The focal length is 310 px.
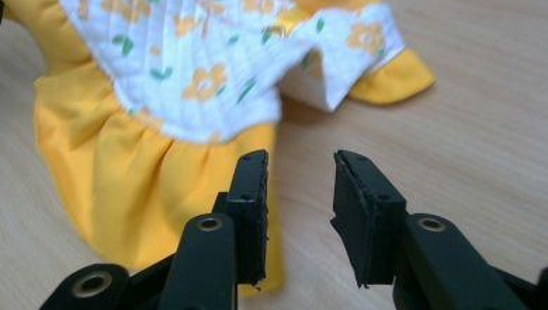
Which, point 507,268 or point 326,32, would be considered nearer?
point 507,268

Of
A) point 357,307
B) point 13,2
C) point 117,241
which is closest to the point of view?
point 357,307

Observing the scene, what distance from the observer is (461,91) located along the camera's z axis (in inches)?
8.37

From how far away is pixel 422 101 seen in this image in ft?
0.692

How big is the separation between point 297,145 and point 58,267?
0.152m

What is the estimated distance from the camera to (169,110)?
0.191m

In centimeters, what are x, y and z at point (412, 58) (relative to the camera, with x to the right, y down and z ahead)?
(9.9, -7.0, 21.8)

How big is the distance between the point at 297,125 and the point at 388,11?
11.6 cm

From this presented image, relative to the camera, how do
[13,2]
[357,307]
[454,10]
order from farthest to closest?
[454,10]
[13,2]
[357,307]

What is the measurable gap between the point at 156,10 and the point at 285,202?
6.34 inches

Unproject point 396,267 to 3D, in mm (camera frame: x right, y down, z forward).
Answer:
(30, 27, 74)

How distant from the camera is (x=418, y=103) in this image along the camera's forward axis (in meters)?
0.211

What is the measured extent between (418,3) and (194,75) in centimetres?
22.1

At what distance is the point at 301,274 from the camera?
151mm

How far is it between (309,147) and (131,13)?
0.495ft

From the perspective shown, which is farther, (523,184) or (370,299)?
(523,184)

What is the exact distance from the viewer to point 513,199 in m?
0.164

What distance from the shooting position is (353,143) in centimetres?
19.5

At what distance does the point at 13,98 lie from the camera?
0.253 m

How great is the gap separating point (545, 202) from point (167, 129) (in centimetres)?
21.4

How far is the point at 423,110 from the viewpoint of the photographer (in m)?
0.206

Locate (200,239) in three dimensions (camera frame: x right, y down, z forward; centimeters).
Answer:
(-1.5, 1.7, 6.1)

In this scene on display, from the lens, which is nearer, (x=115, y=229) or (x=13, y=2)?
(x=115, y=229)
